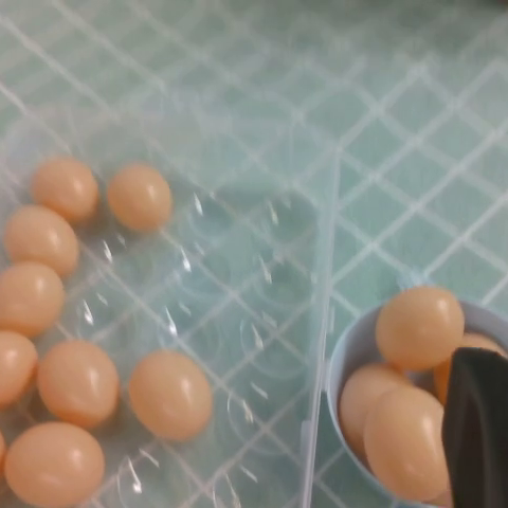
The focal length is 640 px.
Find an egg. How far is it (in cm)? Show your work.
Position in the image: (54, 465)
Edges: (4, 465), (104, 465)
Size in pixels = 104 - 4 = 100 px
Actual size ≈ 4.9 cm
Distance from the camera = focal length * actual size / size in pixels = 640 * 4.9 / 100 = 31.4 cm
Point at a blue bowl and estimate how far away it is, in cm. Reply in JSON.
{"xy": [356, 349], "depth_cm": 35.7}
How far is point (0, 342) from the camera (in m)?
0.362
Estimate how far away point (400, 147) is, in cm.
49.5
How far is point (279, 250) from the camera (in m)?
0.446
